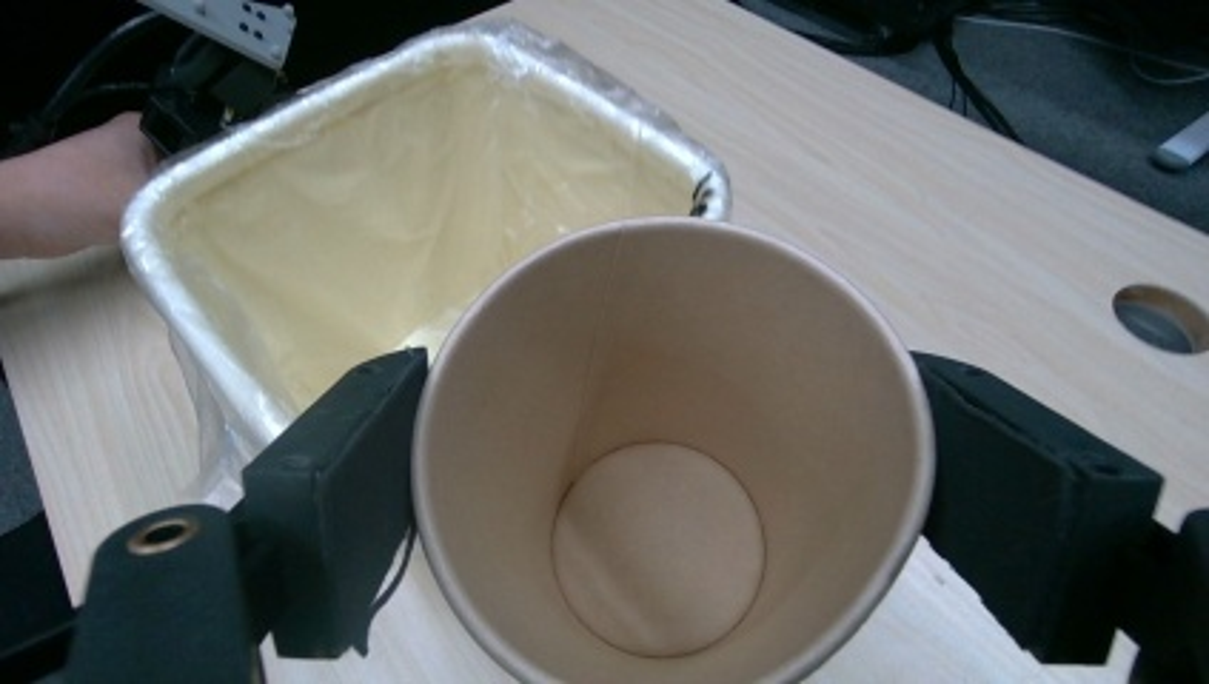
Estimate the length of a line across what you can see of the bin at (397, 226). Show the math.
Physical size ≈ 16.6 cm
Edge pixels: (172, 335), (631, 93)
Size in the image = sqrt((631 - 172)^2 + (335 - 93)^2) = 519 px
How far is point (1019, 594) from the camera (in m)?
0.069
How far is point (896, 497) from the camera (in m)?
0.080
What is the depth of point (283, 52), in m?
0.325
